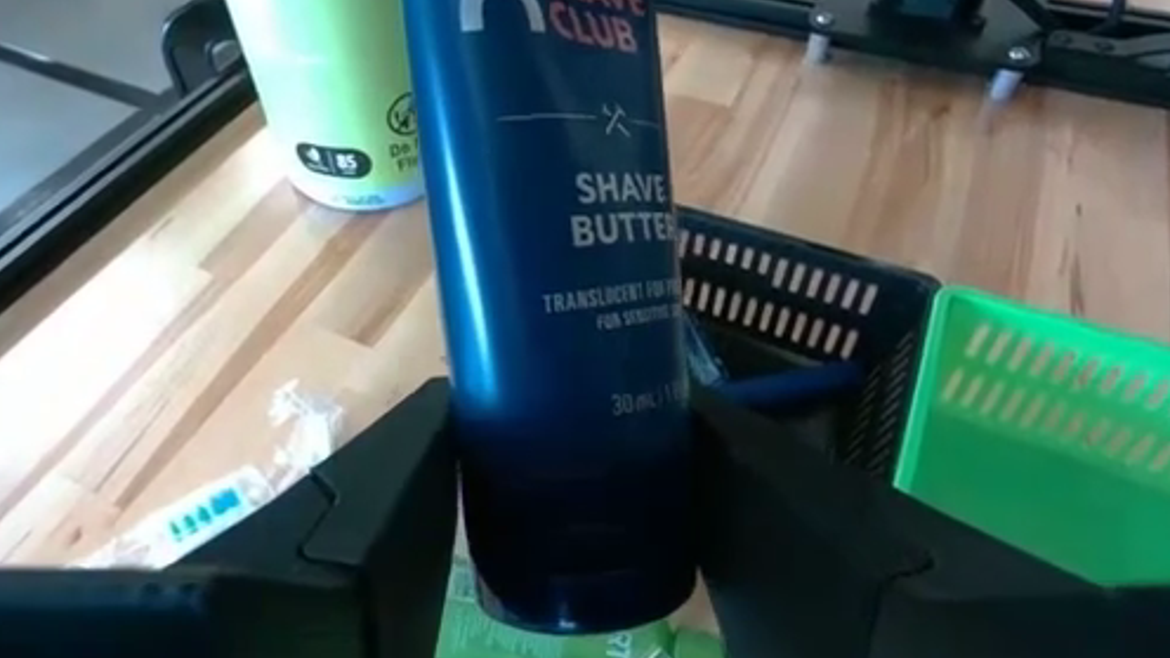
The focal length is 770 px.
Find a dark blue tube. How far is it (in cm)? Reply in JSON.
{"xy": [541, 220], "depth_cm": 8.5}
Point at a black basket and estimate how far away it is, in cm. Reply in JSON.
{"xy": [791, 303], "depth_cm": 31.7}
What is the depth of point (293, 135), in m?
0.39
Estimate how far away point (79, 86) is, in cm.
219.2
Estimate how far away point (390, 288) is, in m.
0.38
